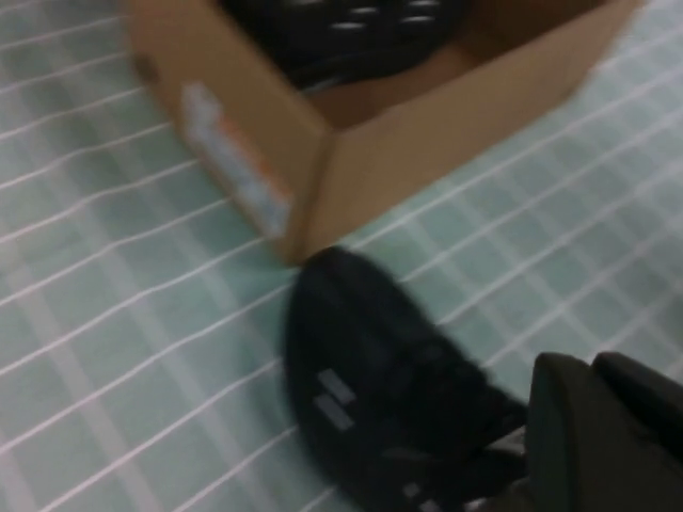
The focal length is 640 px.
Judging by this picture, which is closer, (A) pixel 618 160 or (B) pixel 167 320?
(B) pixel 167 320

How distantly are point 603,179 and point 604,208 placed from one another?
28mm

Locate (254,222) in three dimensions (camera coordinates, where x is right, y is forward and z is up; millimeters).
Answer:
(-53, 414, 27)

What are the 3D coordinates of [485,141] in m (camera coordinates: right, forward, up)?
(0.105, 0.459, 0.088)

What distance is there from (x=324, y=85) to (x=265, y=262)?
0.145m

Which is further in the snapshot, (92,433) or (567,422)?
(92,433)

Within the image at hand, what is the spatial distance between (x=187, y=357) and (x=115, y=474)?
0.232ft

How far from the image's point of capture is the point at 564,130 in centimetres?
51.5

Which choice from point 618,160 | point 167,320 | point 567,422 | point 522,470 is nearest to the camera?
point 567,422

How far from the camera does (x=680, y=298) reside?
1.490 ft

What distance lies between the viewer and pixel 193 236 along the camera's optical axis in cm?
40.9

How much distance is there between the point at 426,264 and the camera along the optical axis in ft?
1.409

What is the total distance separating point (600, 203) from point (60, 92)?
39.5 cm

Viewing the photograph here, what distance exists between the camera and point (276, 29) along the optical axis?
0.400 meters

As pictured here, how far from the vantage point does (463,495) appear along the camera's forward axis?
0.277 meters

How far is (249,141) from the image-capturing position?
0.356m

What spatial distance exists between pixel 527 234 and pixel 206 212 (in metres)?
0.223

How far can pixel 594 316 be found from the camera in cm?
43.4

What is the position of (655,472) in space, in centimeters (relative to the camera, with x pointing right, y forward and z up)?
(3.7, 7.6, -2.4)

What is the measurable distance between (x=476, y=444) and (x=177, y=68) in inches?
10.65

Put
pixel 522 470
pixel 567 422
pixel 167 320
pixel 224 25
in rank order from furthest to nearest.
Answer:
pixel 167 320 > pixel 224 25 > pixel 522 470 > pixel 567 422

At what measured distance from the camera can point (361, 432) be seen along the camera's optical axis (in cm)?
32.0

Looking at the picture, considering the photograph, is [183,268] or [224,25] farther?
[183,268]
